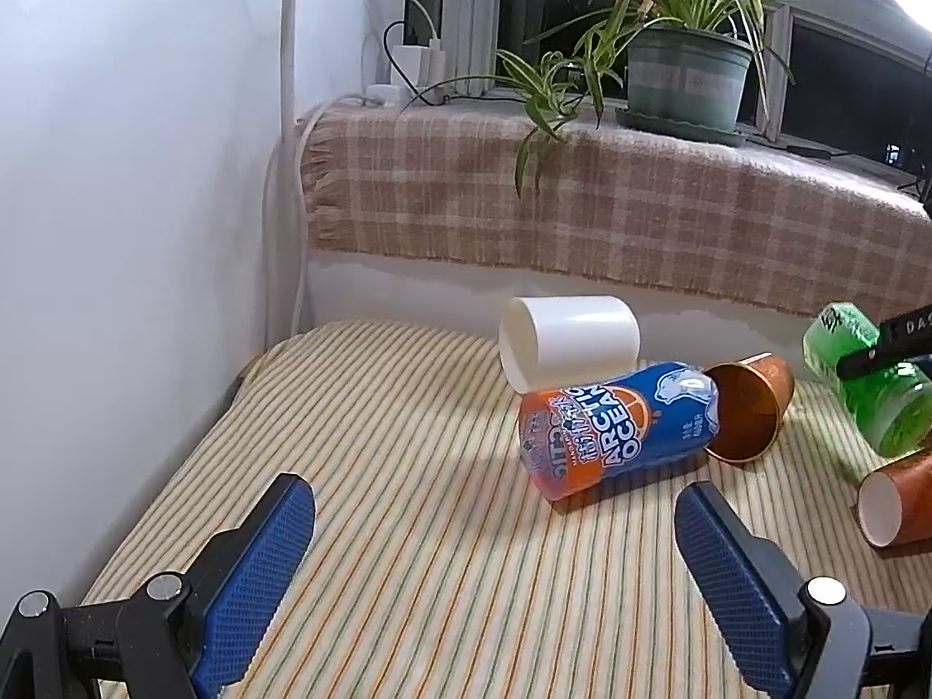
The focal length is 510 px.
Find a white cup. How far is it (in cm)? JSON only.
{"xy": [553, 341], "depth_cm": 35.7}
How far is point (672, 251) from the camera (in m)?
0.420
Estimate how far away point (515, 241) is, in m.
0.445
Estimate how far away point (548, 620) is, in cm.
22.2
